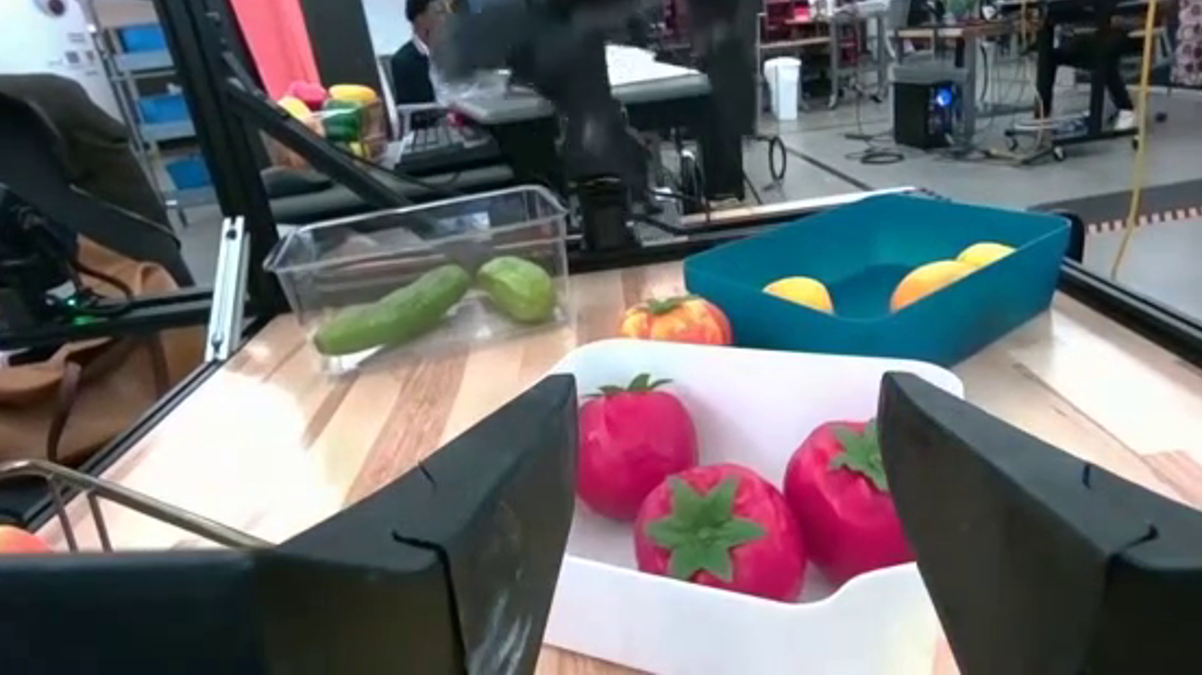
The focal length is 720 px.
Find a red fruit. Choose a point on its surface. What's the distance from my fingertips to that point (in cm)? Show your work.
Where the fingertips would meet: at (727, 406), depth: about 10.9 cm
Red fruit: at (715, 521), depth: about 27.2 cm
Forward = object depth - fingertip depth = 27.2 - 10.9 = 16.3 cm
Right of the fingertips: about 1.1 cm
Down from the fingertips: about 7.2 cm
Straight-line distance = sqrt(forward^2 + right^2 + down^2) = sqrt(16.3^2 + 1.1^2 + 7.2^2) = 17.9 cm
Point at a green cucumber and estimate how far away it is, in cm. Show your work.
Pixel: (397, 318)
Opposite edges: (318, 351), (469, 283)
Size in pixels = sqrt((469 - 318)^2 + (351 - 283)^2) = 166 px
True size: about 13.0 cm
Distance from the camera = focal length * true size / size in pixels = 720 * 13.0 / 166 = 56.4 cm
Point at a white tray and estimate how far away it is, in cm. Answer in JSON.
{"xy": [671, 628], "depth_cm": 25.3}
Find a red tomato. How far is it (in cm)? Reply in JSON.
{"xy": [837, 480], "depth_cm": 28.6}
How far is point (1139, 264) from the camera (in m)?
2.720
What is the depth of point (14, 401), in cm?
102.6
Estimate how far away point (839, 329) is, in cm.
41.1
